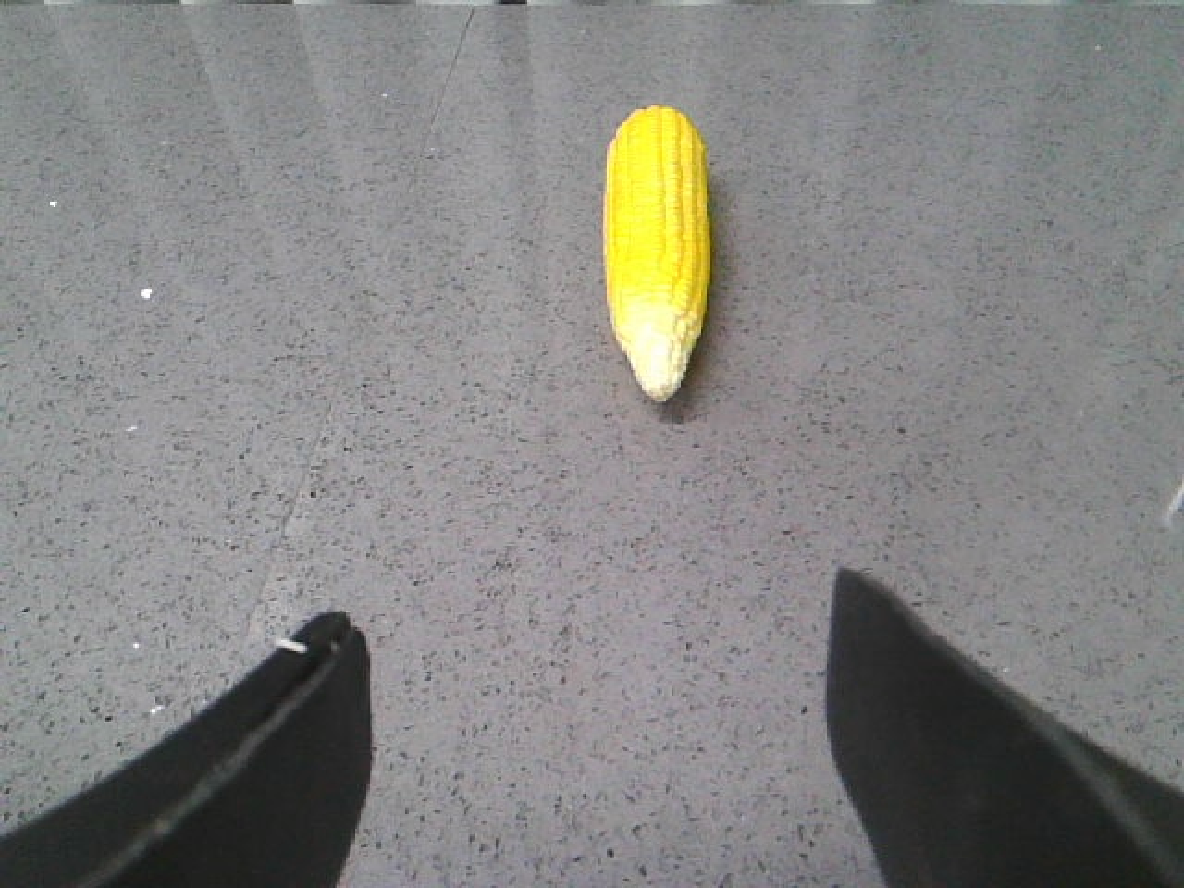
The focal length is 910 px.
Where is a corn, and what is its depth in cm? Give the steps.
Position in the image: (655, 185)
Edge pixels: (605, 253), (709, 253)
Apparent span = 709 - 605 = 104 px
Real span: about 4.5 cm
Distance from the camera = focal length * real span / apparent span = 910 * 4.5 / 104 = 39.4 cm
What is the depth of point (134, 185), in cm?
50.4
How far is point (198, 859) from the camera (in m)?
0.070
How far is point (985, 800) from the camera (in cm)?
7.7
